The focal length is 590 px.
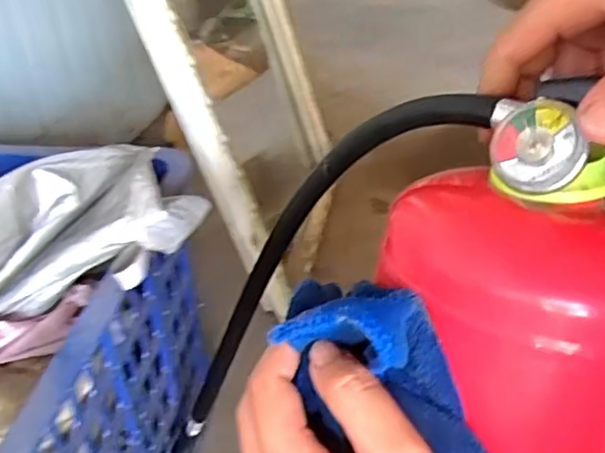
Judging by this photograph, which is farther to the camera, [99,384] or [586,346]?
[99,384]

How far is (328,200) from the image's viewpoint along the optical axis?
92.1 centimetres

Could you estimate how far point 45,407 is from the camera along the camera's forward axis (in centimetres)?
31.0

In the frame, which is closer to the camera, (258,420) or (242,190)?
(258,420)

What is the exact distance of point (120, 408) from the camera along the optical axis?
436 mm

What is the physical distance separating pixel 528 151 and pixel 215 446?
0.49 meters

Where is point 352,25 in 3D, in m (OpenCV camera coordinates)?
(0.165, -0.665, 1.937)

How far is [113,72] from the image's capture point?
1080mm

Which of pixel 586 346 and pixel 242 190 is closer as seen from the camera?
pixel 586 346

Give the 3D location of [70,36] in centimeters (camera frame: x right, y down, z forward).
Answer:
(-39.2, -32.3, 100.7)

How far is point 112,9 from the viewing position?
1022mm

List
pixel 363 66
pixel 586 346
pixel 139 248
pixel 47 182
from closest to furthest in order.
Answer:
pixel 586 346
pixel 139 248
pixel 47 182
pixel 363 66

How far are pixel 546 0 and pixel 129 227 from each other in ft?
0.87

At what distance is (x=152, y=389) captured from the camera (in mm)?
507

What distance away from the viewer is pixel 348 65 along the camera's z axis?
148.7 centimetres

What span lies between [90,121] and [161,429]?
2.395 feet

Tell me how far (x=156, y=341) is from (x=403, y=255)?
308 mm

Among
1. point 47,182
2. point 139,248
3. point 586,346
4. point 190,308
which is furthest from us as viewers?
point 190,308

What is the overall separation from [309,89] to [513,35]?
0.73 meters

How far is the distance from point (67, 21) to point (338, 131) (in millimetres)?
583

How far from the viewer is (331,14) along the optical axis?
6.584ft

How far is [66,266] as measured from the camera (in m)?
0.38

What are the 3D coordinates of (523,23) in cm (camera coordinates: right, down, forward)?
(9.1, -8.3, 23.9)
